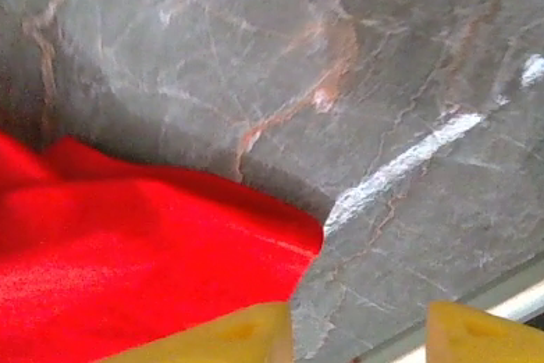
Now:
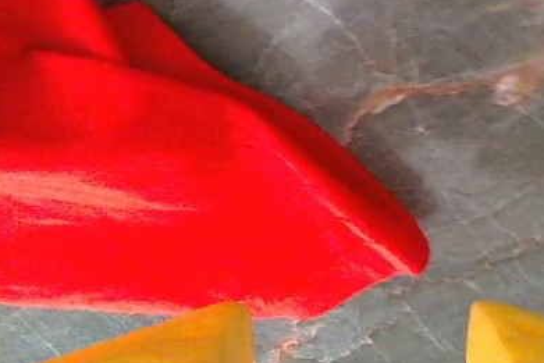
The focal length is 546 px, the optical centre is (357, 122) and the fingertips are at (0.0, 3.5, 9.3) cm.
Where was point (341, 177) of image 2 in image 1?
[243, 205]
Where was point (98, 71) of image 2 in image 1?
[46, 192]
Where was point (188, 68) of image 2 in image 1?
[112, 168]
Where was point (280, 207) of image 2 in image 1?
[208, 241]
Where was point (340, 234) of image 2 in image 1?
[258, 246]
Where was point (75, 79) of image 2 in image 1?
[34, 202]
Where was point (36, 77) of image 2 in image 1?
[9, 208]
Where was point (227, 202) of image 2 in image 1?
[171, 251]
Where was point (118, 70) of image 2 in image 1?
[58, 186]
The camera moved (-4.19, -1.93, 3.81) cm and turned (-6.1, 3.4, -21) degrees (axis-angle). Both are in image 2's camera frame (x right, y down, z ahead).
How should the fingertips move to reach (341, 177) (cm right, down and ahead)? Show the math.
Match in image 1: (243, 205)
Lens distortion: small
Corrected for the turn = (243, 205) rotated by (6.1, -3.4, 21) degrees = (198, 96)
Parallax in x = 198 - 341 = -143 px
Pixels from centre = 198 - 357 = -159 px
Depth = (focal length * move right - pixels from centre * move ahead) / parallax = (546 * (-4.19) - (-159) * 3.81) / (-143) = (-2287.74 - (-605.79)) / (-143) = -1681.95 / (-143) = 11.8 cm
Right of the camera = (x - centre x) * depth / focal length = (341 - 357) * 11.8 / 546 = -0.3 cm
Down from the camera = (y - centre y) * depth / focal length = (177 - 122) * 11.8 / 546 = 1.2 cm
Offset = (right, down, depth) - fingertips = (-0.3, 1.2, 11.8) - (0.0, 3.5, 9.3) = (-0.3, -2.3, 2.5) cm
Between the fingers? no
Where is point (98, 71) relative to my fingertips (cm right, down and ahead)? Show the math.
Match in image 1: (46, 192)
Lens distortion: small
Corrected for the turn = (46, 192) rotated by (6.1, -3.4, 21) degrees = (7, 10)
Parallax in x = 7 - 98 = -91 px
Pixels from centre = 7 - 357 = -350 px
Depth = (focal length * move right - pixels from centre * move ahead) / parallax = (546 * (-4.19) - (-350) * 3.81) / (-91) = (-2287.74 - (-1333.5)) / (-91) = -954.24 / (-91) = 10.5 cm
Right of the camera = (x - centre x) * depth / focal length = (98 - 357) * 10.5 / 546 = -5.0 cm
Down from the camera = (y - centre y) * depth / focal length = (71 - 122) * 10.5 / 546 = -1.0 cm
Offset = (right, down, depth) - fingertips = (-5.0, -1.0, 10.5) - (0.0, 3.5, 9.3) = (-5.0, -4.5, 1.2) cm
Between the fingers? no
